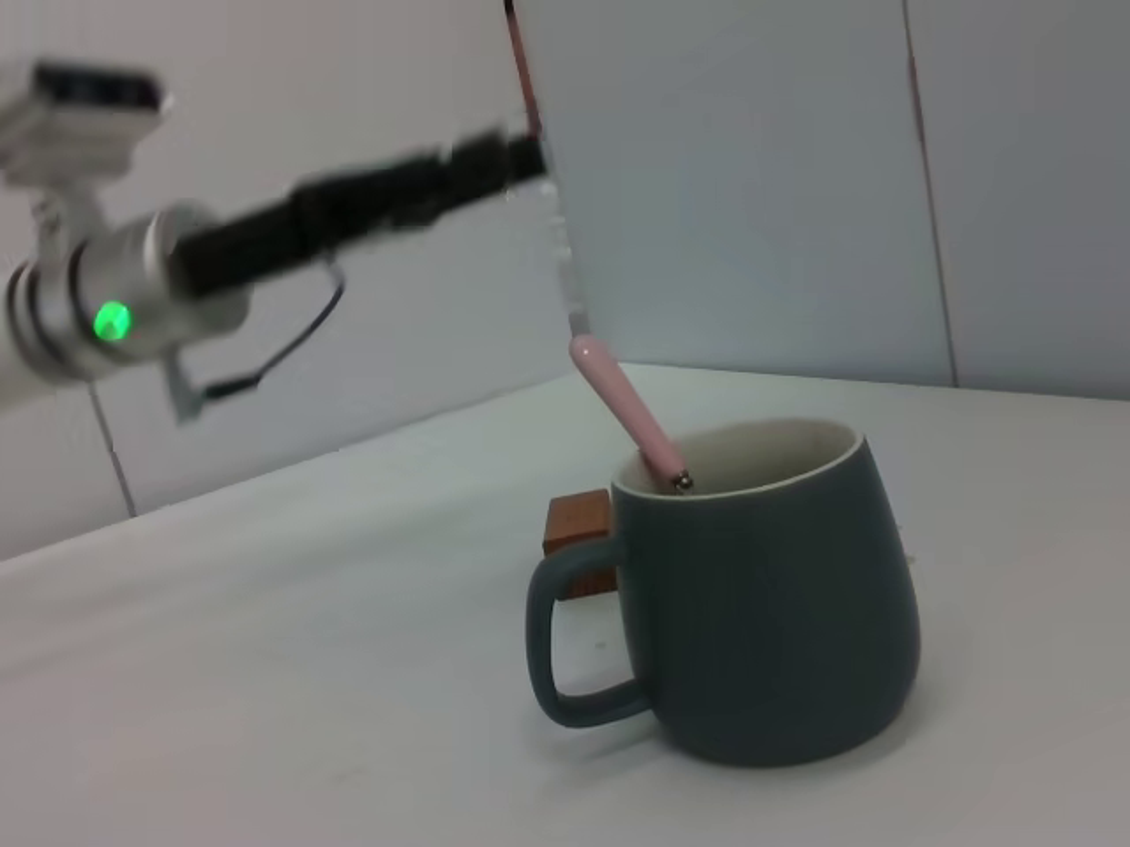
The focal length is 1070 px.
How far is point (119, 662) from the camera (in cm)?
52.7
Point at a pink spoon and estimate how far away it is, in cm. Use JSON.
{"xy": [627, 412], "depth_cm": 36.0}
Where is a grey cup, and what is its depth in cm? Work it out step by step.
Location: (761, 599)
Edges: (526, 614), (911, 581)
Size in the image = √((911 - 526)² + (614 - 581)²) = 386 px
Physical size ≈ 11.9 cm
Depth = focal length × physical size / size in the image = 1070 × 11.9 / 386 = 33.0 cm
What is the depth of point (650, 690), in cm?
33.5
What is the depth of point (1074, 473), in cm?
50.1
